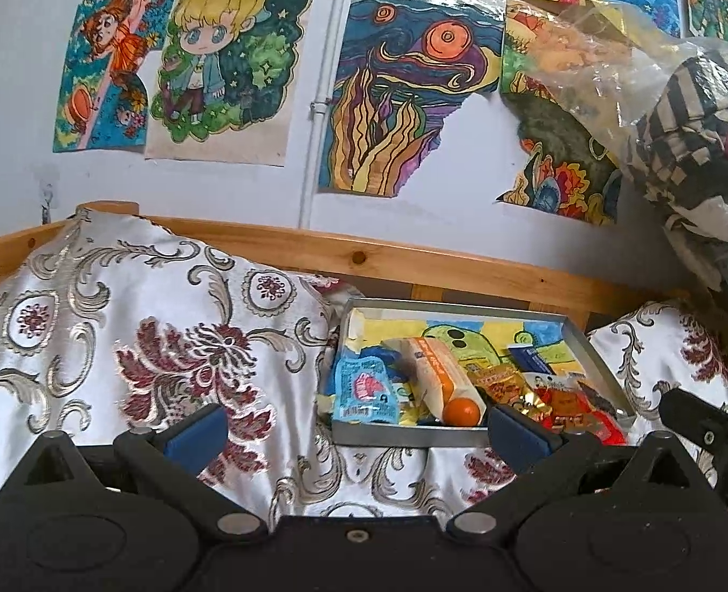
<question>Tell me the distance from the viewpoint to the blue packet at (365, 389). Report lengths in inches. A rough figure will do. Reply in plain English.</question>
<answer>The depth of the blue packet at (365, 389) is 15 inches.</answer>
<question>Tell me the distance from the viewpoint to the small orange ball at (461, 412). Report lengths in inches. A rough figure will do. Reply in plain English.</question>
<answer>The depth of the small orange ball at (461, 412) is 14 inches.</answer>
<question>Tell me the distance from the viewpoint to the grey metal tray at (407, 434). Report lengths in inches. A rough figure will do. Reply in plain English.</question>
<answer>The depth of the grey metal tray at (407, 434) is 15 inches.</answer>
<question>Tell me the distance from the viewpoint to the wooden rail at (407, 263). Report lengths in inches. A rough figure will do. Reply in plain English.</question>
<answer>The depth of the wooden rail at (407, 263) is 23 inches.</answer>
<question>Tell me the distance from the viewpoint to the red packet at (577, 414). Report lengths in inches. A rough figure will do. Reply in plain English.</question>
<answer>The depth of the red packet at (577, 414) is 15 inches.</answer>
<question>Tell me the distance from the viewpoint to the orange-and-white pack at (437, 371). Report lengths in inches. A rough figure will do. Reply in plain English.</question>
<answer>The depth of the orange-and-white pack at (437, 371) is 16 inches.</answer>
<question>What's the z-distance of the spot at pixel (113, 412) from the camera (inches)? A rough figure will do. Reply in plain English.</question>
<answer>The spot at pixel (113, 412) is at a depth of 11 inches.</answer>
